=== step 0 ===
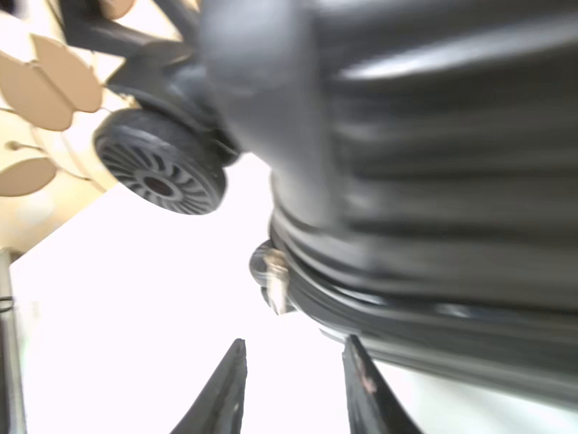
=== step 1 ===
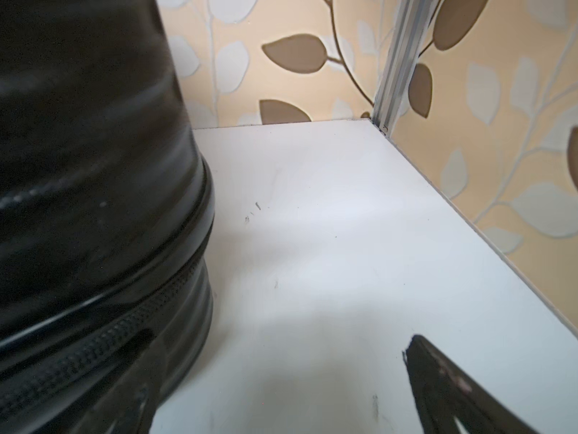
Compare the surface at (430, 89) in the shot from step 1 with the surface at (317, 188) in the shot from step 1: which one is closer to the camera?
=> The surface at (317, 188) in the shot from step 1
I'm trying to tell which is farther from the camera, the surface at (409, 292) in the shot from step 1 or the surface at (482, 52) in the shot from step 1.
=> The surface at (482, 52) in the shot from step 1
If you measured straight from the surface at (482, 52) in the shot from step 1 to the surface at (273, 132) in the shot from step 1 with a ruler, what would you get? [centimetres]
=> 29.8cm
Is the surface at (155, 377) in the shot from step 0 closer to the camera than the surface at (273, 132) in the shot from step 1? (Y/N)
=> Y
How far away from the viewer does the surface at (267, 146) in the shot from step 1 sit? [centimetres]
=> 38.9cm
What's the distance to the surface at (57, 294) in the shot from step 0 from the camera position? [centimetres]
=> 34.9cm
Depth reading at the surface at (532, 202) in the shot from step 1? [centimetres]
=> 28.2cm
